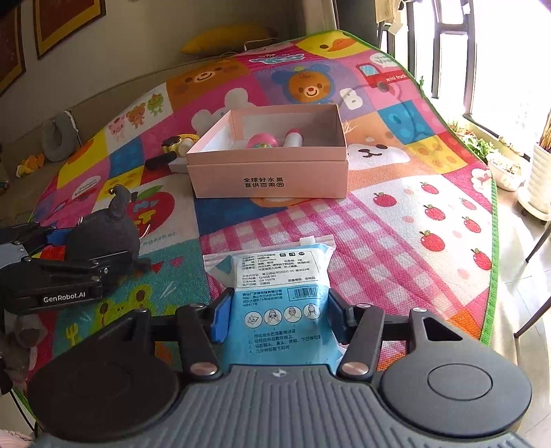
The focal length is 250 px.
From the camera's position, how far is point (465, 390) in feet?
0.131

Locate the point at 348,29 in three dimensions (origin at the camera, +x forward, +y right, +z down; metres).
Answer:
(0.777, 0.276, -0.819)

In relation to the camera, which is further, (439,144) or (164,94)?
(164,94)

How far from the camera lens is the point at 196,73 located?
1.703ft

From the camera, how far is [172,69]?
0.957 m

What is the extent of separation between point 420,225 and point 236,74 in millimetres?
487

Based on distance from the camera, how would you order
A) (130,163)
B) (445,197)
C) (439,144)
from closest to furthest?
(445,197), (439,144), (130,163)

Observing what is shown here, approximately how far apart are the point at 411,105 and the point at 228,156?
42.9cm

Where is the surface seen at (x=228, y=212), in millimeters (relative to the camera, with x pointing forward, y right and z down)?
(309, -63, -23)

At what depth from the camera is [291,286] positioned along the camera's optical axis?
12.9 cm

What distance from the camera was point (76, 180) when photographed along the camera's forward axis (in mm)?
487

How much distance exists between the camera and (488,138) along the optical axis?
5.138 ft

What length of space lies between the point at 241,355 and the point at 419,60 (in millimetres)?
3822

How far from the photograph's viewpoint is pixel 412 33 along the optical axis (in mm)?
2276

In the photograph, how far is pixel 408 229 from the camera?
254mm

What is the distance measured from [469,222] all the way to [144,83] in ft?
4.484

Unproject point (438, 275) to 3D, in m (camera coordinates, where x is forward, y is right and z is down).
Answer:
(0.203, 0.146, 0.041)

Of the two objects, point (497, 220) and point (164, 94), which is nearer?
point (497, 220)

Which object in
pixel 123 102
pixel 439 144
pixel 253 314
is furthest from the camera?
pixel 123 102

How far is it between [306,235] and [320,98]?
34.9cm

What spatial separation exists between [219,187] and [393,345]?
0.865 ft

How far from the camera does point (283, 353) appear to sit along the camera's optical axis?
10.5 centimetres

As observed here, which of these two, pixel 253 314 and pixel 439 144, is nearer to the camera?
pixel 253 314
